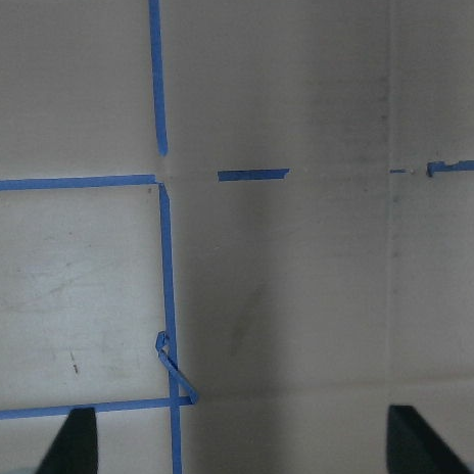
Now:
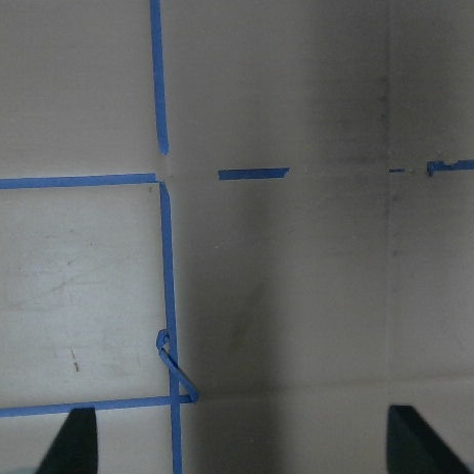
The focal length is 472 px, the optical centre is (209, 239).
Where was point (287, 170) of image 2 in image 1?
[287, 171]
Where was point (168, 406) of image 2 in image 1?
[167, 408]
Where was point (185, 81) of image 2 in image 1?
[184, 81]
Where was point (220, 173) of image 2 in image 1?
[219, 174]
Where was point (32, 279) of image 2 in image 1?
[31, 281]
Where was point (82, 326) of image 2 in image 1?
[81, 328]
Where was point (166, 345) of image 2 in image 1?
[165, 347]
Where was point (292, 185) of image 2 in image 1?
[292, 186]
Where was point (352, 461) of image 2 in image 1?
[353, 462]
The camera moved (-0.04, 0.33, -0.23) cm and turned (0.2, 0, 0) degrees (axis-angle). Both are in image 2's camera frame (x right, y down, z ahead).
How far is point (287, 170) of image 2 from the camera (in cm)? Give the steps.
Match in image 1: (287, 171)
Lens distortion: small
Corrected for the turn = (287, 171) rotated by (-0.2, 0, 0) degrees = (287, 173)
Disparity in y = 173 - 170 = 3 px, too small to triangulate
Depth by eye: about 49.5 cm
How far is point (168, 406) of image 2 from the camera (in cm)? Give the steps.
Match in image 1: (167, 408)
Lens distortion: small
Corrected for the turn = (167, 408) rotated by (-0.2, 0, 0) degrees = (167, 410)
Disparity in y = 410 - 406 = 4 px, too small to triangulate
Depth by eye: about 51.6 cm
